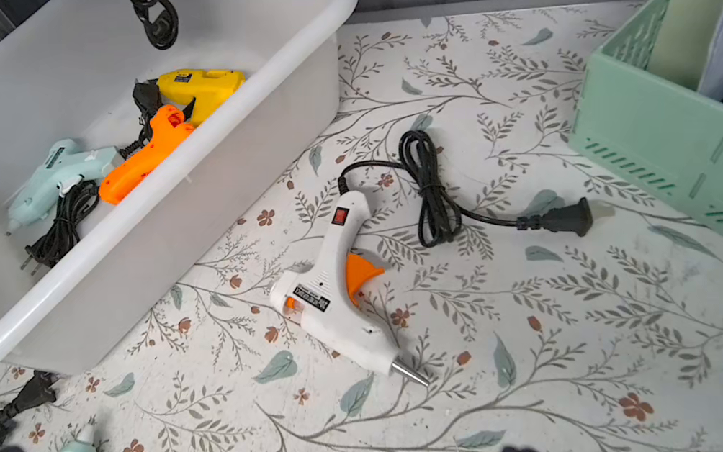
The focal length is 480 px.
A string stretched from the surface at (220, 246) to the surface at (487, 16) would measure 0.337 metres.
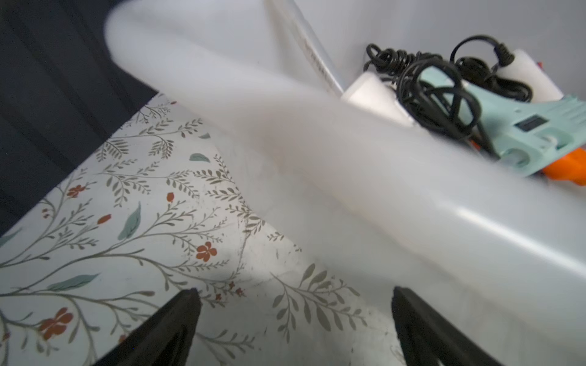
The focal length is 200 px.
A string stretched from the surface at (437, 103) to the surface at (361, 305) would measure 0.135 metres.
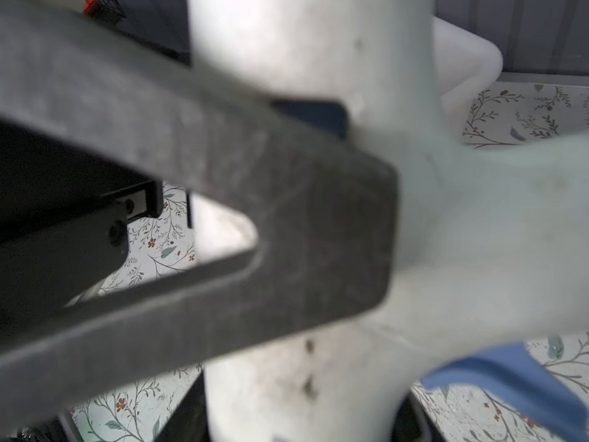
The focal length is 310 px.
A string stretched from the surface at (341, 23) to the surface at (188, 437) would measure 0.080 metres.
